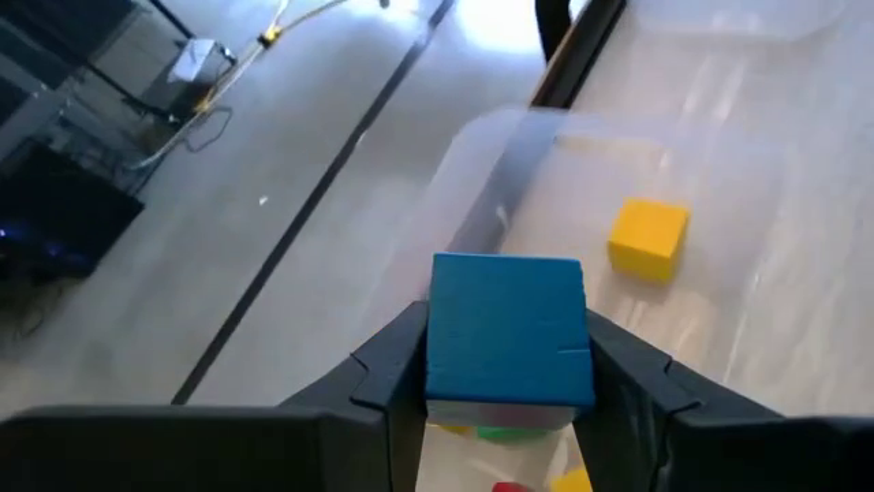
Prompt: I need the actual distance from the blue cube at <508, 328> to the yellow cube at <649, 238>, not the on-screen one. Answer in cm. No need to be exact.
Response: My estimate is 15 cm.

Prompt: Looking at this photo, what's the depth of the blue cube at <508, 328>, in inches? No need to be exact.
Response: It's 3 in away.

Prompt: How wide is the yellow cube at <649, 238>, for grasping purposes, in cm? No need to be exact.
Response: That'd be about 3 cm.

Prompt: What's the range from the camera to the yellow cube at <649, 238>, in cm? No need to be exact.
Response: Somewhere near 20 cm.

